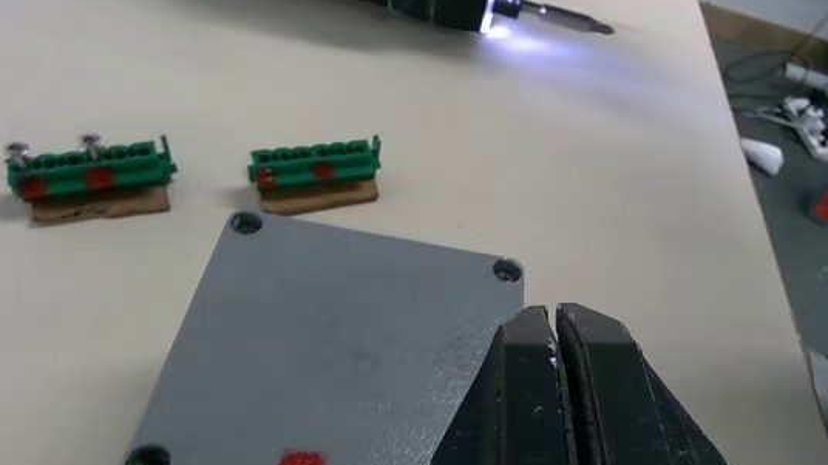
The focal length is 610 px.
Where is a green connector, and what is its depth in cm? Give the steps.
Position in the image: (345, 161)
Opposite edges: (248, 172), (379, 156)
Apparent size = √((379 - 248)² + (172 - 156)²) = 132 px
True size ≈ 4.9 cm
Distance = focal length · true size / apparent size = 610 · 4.9 / 132 = 22.6 cm
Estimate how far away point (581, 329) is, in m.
0.082
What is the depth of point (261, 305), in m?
0.139
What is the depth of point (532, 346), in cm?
7.7
